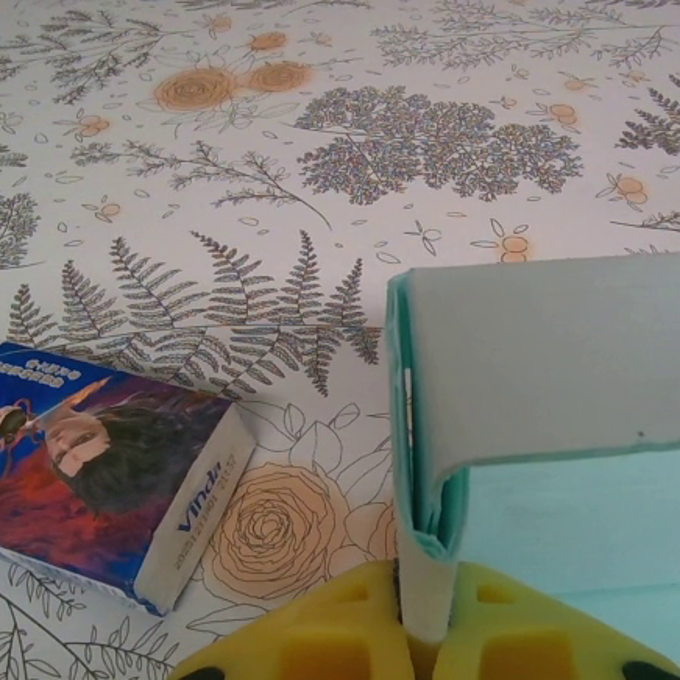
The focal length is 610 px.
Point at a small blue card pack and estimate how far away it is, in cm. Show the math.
Location: (91, 474)
Edges: (37, 570), (107, 368)
Apparent size = sqrt((107 - 37)^2 + (570 - 368)^2) = 214 px
Physical size ≈ 5.3 cm
Depth = focal length * physical size / apparent size = 610 * 5.3 / 214 = 15.1 cm
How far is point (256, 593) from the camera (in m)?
0.156
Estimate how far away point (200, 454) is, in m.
0.150
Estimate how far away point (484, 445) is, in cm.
6.3
